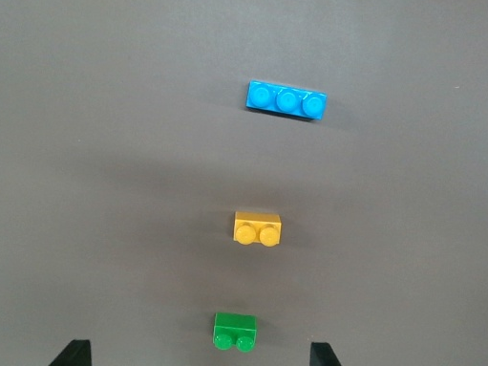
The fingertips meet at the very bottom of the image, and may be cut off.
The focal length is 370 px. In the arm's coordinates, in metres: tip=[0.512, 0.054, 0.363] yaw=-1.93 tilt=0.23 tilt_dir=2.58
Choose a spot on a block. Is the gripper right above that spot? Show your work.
Block: at (283, 99)
Going straight down, the gripper lands at: (229, 171)
Gap right in the picture ≈ 0.067 m
Gap up in the picture ≈ 0.097 m
Picture right, in the arm's axes = (cos(yaw), sin(yaw)) = (cos(-1.93), sin(-1.93)) = (-0.352, -0.936)
Picture up, in the arm's axes = (-sin(yaw), cos(yaw)) = (0.936, -0.352)
Move = gap right * picture right + gap up * picture up = 0.067 * (-0.352, -0.936) + 0.097 * (0.936, -0.352) = (0.067, -0.097) m
New position = tip + move = (0.512, 0.054) + (0.067, -0.097) = (0.579, -0.043) m
Length of the move = sqrt(0.067^2 + (-0.097)^2) = 0.118 m
Lined up (within 0.02 m)? 0.118 >= 0.02, so no
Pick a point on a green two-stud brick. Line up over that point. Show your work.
Green two-stud brick: at (234, 329)
Going straight down, the gripper lands at: (229, 171)
Gap right in the picture ≈ 0.005 m
Gap up in the picture ≈ -0.229 m
Picture right, in the arm's axes = (cos(yaw), sin(yaw)) = (cos(-1.93), sin(-1.93)) = (-0.352, -0.936)
Picture up, in the arm's axes = (-sin(yaw), cos(yaw)) = (0.936, -0.352)
Move = gap right * picture right + gap up * picture up = 0.005 * (-0.352, -0.936) + (-0.229) * (0.936, -0.352) = (-0.216, 0.076) m
New position = tip + move = (0.512, 0.054) + (-0.216, 0.076) = (0.296, 0.130) m
Length of the move = sqrt((-0.216)^2 + 0.076^2) = 0.229 m
Lined up before the move (within 0.02 m)? 0.229 >= 0.02, so no
